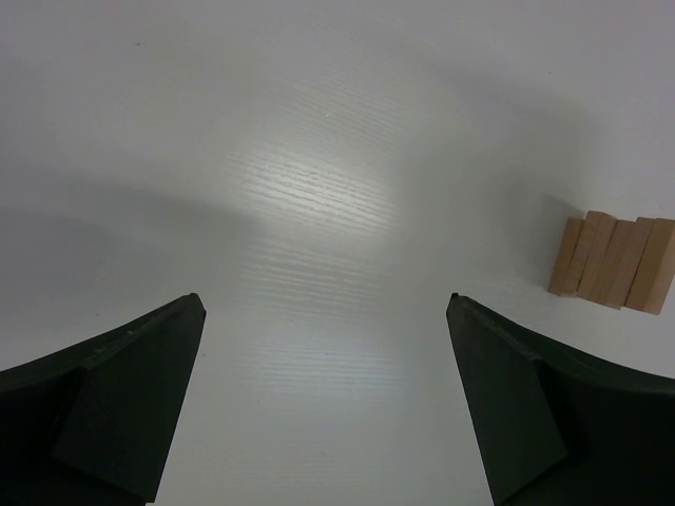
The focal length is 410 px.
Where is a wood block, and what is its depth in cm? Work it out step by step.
Pixel: (573, 229)
Endpoints: (560, 295), (571, 218)
Size in the image = sqrt((571 - 560)^2 + (295 - 218)^2) = 78 px
Real size: about 7.3 cm
Depth = focal length * real size / size in the image = 410 * 7.3 / 78 = 38.4 cm
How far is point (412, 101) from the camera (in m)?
0.298
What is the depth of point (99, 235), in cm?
23.7
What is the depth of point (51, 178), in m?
0.222
